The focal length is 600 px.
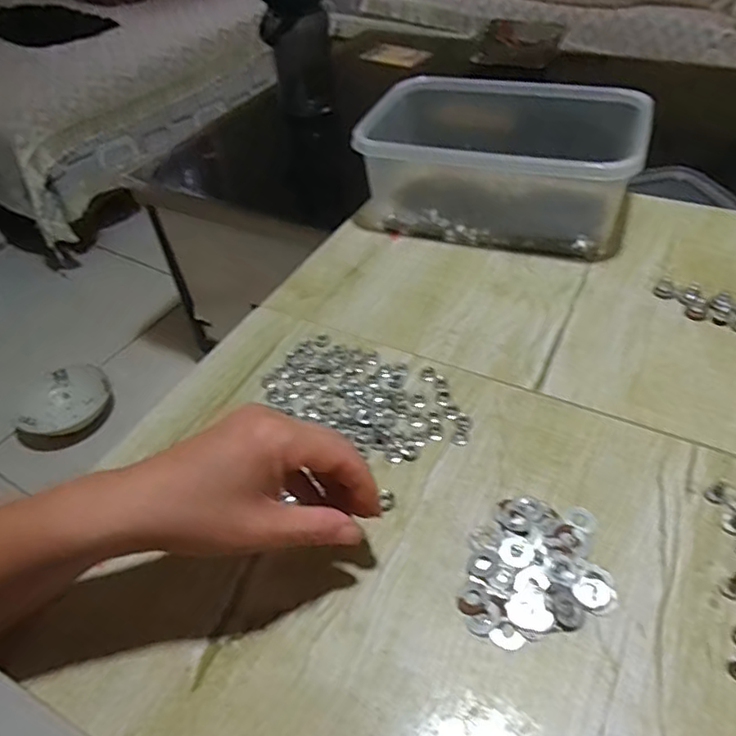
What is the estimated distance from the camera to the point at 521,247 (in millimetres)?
533

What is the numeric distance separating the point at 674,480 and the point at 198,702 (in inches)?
11.53

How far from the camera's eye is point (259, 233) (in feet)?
3.62

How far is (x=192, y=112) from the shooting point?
1.51m

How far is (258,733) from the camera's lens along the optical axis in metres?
0.28

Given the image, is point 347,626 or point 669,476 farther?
point 669,476

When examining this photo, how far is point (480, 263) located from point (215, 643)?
0.37 meters

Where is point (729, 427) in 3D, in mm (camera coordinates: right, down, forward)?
(234, 39, 382)

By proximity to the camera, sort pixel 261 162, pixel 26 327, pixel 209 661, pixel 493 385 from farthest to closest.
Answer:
pixel 26 327, pixel 261 162, pixel 493 385, pixel 209 661

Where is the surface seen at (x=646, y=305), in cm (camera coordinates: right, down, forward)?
(21.9, -4.9, 46.9)

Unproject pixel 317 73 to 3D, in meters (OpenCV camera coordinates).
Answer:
(-0.081, -0.471, 0.974)

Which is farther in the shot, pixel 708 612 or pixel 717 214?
pixel 717 214

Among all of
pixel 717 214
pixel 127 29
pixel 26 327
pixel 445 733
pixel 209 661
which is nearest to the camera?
pixel 445 733

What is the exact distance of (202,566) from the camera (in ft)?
1.11

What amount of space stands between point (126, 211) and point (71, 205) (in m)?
0.20

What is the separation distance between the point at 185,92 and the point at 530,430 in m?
1.40

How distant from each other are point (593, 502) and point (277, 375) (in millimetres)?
235

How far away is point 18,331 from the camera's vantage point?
139.3 cm

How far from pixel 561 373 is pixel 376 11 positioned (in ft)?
5.21

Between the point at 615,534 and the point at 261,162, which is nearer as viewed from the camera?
the point at 615,534

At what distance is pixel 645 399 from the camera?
1.325 ft

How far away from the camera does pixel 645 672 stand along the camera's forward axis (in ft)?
0.94

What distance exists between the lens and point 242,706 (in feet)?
0.95
